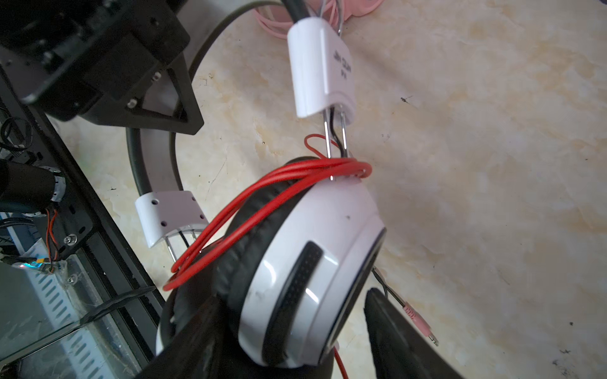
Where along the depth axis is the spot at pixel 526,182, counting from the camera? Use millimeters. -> The camera is 262 millimeters from the spot at pixel 526,182.
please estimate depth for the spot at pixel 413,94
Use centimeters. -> 30.0 centimeters from the camera.
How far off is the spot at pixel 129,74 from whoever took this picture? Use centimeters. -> Looks like 9.6 centimeters.
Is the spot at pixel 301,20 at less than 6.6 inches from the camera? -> yes
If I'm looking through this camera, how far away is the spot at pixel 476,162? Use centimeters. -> Close to 27.3 centimeters.
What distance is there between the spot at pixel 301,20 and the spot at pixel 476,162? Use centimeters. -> roughly 29.8 centimeters
